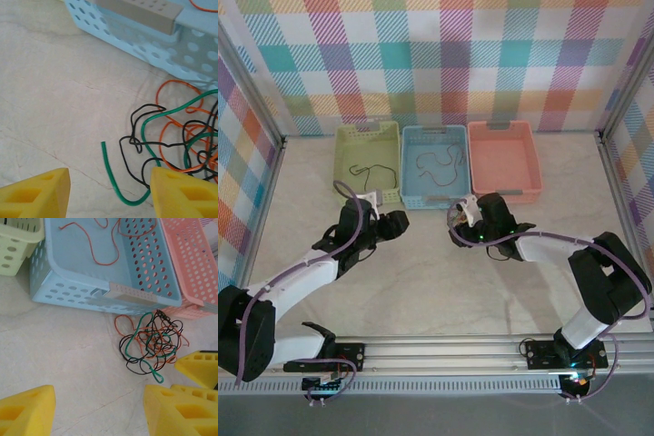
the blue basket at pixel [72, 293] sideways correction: left by 3cm
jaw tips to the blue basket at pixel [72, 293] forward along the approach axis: 13cm
